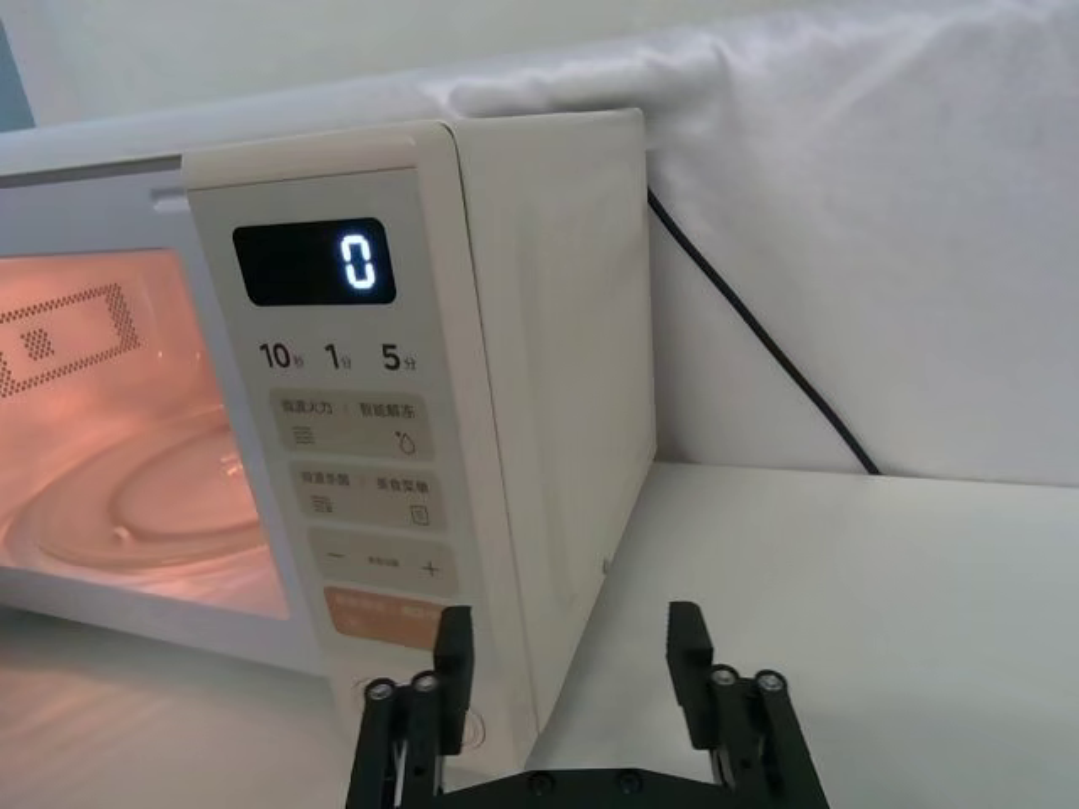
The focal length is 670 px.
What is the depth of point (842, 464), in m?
0.476
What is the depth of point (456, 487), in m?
0.207
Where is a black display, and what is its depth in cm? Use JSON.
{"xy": [316, 263], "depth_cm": 19.0}
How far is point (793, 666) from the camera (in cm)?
31.7
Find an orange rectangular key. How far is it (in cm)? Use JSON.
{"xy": [383, 612], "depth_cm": 24.1}
